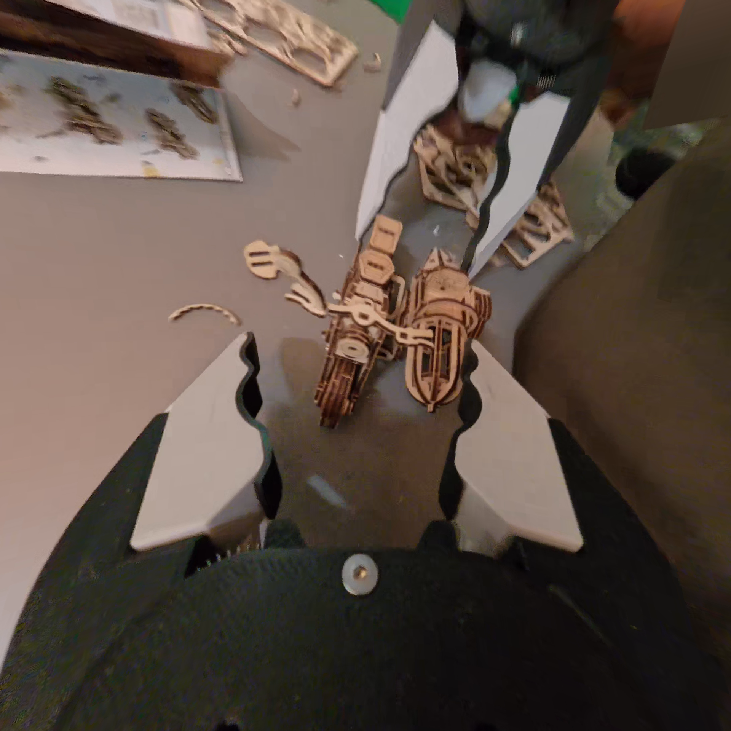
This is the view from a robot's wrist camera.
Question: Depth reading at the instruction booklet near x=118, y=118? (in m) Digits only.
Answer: 0.19

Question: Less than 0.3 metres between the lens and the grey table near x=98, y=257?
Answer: Yep

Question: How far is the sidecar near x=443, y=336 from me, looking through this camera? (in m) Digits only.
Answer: 0.16

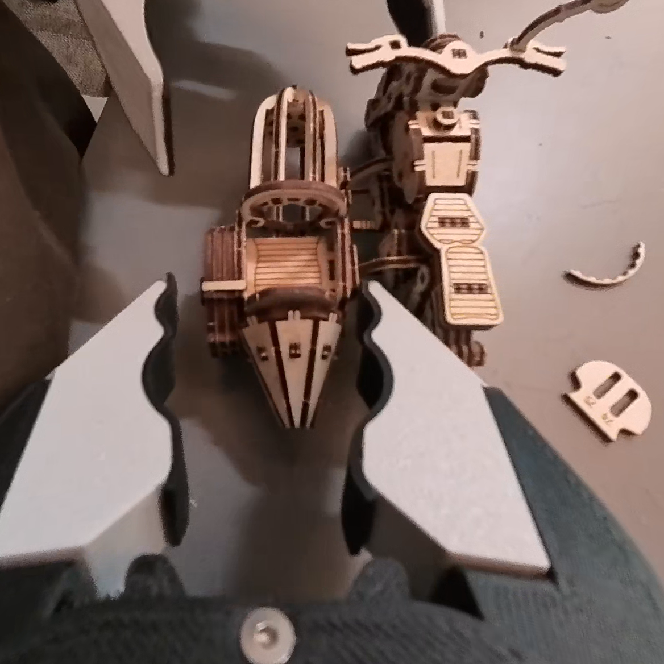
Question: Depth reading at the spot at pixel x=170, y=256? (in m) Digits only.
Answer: 0.17

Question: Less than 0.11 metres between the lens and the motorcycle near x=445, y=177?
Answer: Nope

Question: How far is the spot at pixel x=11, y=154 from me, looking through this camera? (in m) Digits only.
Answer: 0.13

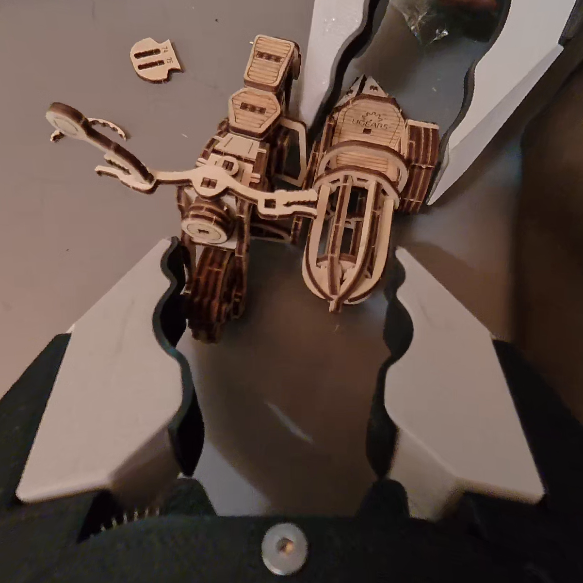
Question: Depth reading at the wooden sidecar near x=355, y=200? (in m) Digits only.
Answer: 0.15

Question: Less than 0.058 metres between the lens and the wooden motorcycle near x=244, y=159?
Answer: Nope

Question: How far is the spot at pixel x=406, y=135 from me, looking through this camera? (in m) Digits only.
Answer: 0.15

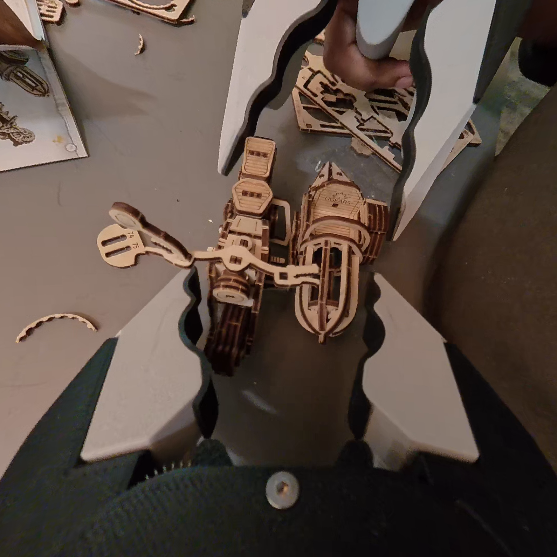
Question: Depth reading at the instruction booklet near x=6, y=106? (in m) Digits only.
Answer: 0.18

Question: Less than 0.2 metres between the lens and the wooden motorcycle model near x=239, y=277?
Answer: Yep

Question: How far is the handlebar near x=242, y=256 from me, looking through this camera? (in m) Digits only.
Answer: 0.10

